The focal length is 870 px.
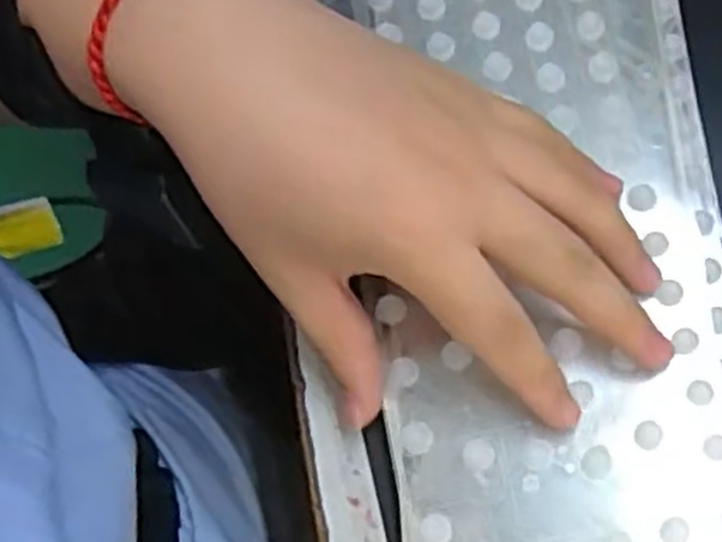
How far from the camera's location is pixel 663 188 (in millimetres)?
308

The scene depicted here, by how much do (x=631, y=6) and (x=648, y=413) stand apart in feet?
0.549

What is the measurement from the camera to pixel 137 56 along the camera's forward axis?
0.266 m

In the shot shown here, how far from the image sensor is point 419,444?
29.2 centimetres

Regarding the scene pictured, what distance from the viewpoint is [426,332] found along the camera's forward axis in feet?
1.009

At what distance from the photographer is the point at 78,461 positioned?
317 mm

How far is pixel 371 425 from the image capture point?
0.300 meters

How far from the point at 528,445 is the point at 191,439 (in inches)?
7.36

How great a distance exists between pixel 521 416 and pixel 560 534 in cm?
4.1

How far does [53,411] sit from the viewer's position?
32.2cm

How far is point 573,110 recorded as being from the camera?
0.327 meters

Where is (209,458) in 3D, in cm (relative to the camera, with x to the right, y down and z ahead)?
(-6.5, 8.7, 41.6)

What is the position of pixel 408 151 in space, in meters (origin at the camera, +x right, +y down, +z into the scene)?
(0.015, -0.033, 0.251)

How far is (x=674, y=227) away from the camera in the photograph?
11.91 inches

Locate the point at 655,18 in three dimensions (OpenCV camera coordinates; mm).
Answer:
(117, -100, 339)
